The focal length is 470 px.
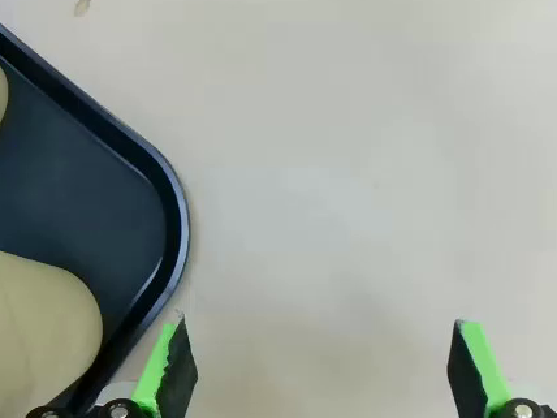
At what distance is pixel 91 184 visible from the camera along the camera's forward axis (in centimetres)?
24.7

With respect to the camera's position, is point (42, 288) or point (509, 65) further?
point (509, 65)

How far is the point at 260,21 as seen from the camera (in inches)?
10.65

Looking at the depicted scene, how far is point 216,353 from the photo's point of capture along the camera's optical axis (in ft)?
0.796

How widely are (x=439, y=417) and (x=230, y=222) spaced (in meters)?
0.164

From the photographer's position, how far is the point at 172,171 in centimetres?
24.2

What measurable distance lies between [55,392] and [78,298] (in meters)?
0.051

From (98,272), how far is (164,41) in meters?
0.139

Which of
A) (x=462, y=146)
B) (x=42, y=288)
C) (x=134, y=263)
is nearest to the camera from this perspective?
(x=42, y=288)

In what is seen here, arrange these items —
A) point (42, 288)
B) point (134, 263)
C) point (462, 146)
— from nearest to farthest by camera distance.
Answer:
1. point (42, 288)
2. point (134, 263)
3. point (462, 146)

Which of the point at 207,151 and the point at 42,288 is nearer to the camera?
the point at 42,288

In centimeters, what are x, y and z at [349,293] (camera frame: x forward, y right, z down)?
(25.2, 3.8, 4.6)

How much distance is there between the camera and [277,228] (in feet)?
0.833

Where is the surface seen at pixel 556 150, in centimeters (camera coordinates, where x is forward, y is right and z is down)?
(27.3, 18.3, -3.9)

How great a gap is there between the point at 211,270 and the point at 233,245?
18 mm

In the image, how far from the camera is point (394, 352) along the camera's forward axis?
0.248 meters

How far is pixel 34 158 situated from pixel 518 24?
32.8 cm

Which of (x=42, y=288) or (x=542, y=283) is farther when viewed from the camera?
(x=542, y=283)

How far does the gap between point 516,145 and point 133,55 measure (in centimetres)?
24.3

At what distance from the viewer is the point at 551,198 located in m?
0.267

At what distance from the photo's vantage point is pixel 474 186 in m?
0.265

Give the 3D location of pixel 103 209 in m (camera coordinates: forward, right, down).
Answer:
(0.246, -0.096, 0.000)

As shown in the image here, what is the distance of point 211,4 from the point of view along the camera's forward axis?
27.0 centimetres
